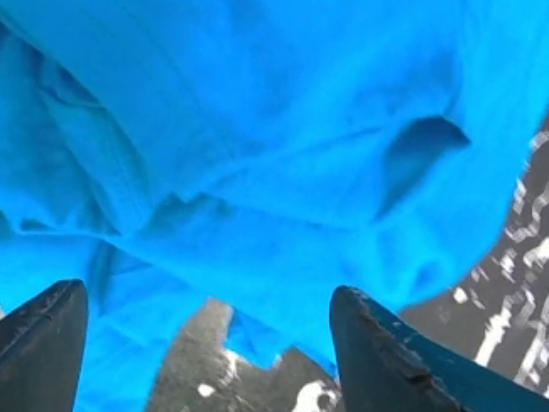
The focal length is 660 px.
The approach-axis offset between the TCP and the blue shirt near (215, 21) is 5.4 centimetres.
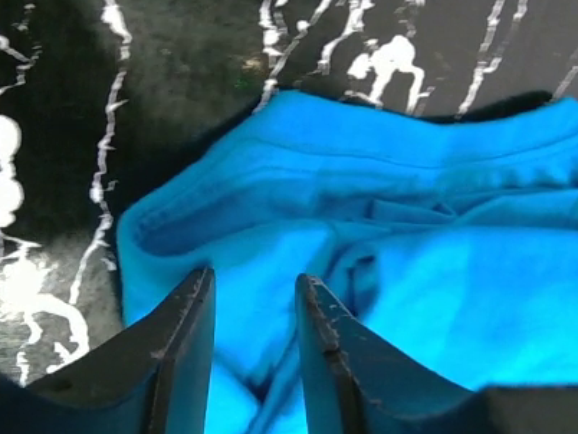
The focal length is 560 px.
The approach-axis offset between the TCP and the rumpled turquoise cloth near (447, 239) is 3.3 centimetres.
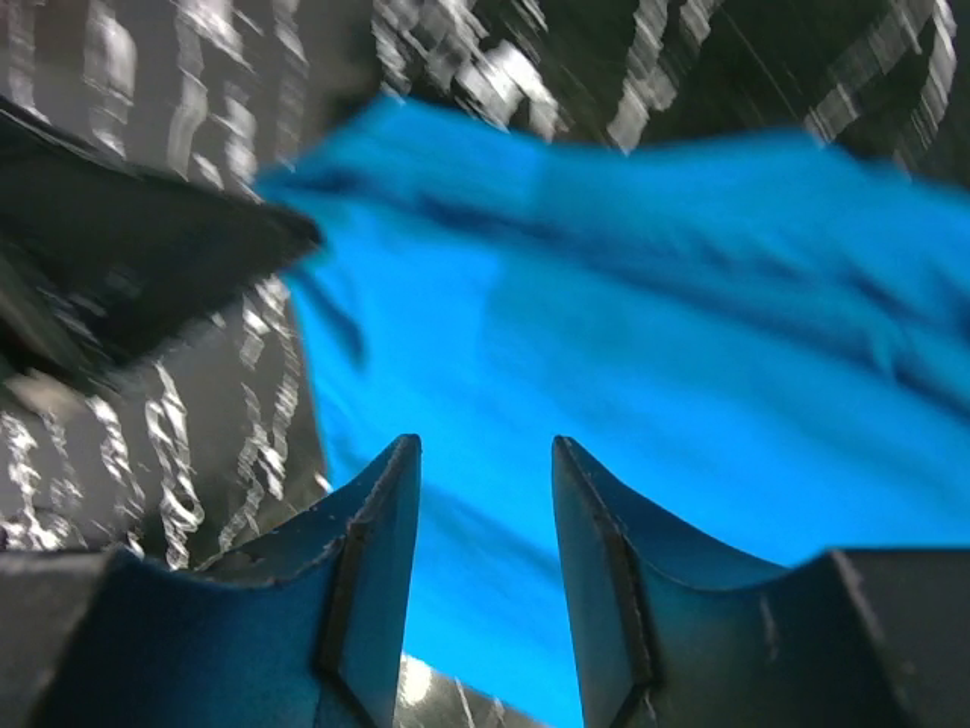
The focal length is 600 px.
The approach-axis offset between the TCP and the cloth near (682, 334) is 3.7 centimetres.
